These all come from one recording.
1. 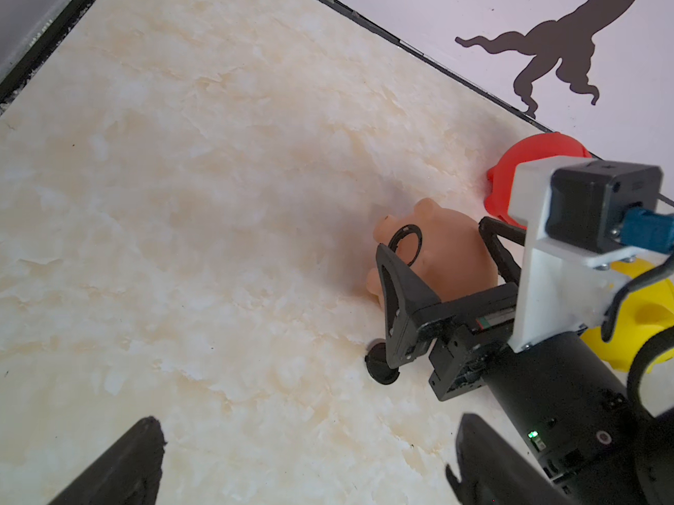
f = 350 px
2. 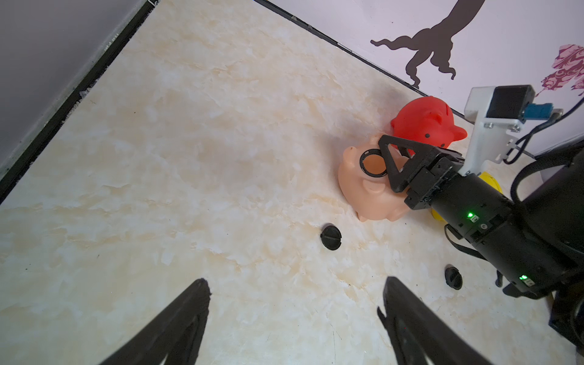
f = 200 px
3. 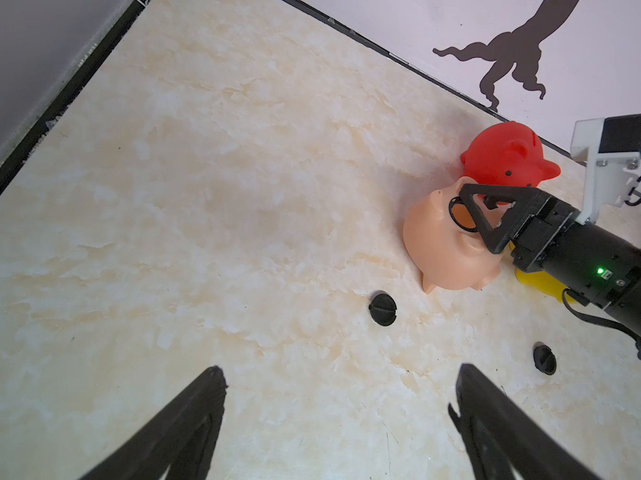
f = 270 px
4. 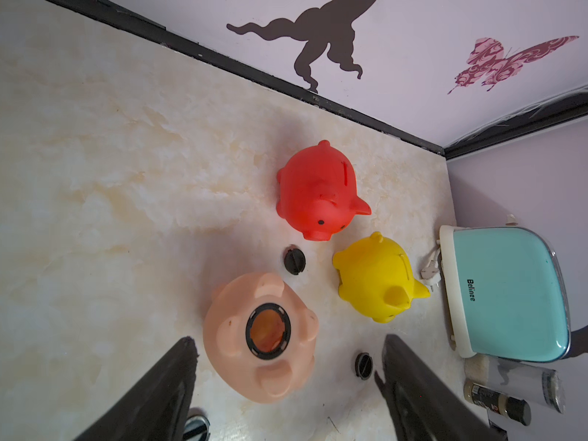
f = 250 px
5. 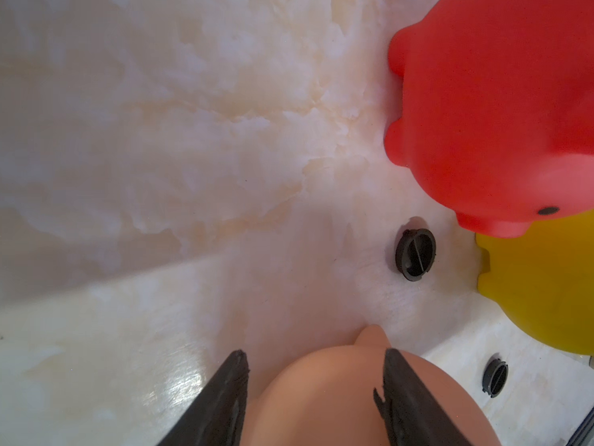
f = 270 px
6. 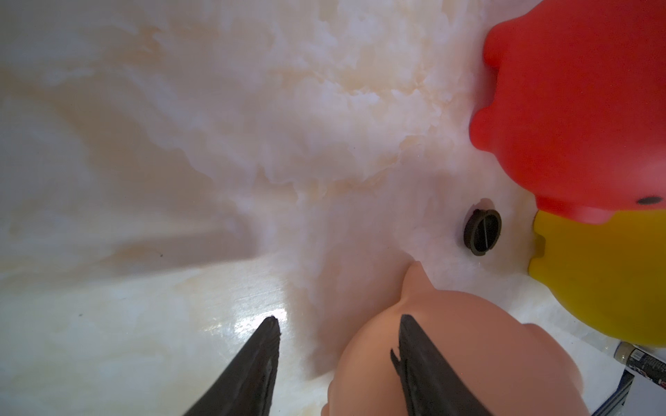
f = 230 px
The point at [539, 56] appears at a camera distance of 11.7 centimeters.
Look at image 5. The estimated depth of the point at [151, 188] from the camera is 11.0 centimeters.
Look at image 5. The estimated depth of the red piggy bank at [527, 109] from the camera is 9.3 centimeters.
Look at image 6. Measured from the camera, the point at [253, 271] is 11.5 centimeters away.
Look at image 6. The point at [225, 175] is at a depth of 10.1 centimeters.
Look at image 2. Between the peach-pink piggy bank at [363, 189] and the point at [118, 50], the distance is 42.6 centimeters.
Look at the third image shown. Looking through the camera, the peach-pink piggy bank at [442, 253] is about 28.5 centimeters away.
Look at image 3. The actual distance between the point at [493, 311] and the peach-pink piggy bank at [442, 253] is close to 17.5 centimeters.
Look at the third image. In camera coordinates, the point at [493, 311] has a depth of 38.0 centimeters.
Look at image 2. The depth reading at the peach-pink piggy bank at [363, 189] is 30.1 centimeters.
